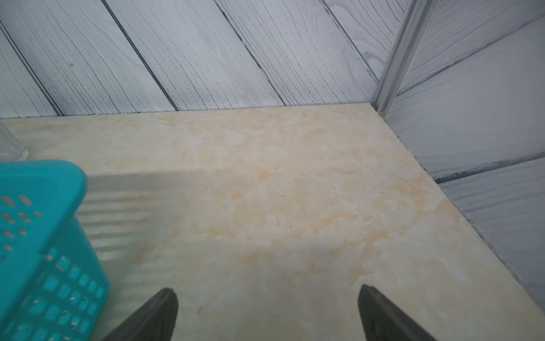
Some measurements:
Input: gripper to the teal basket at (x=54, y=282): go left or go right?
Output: left
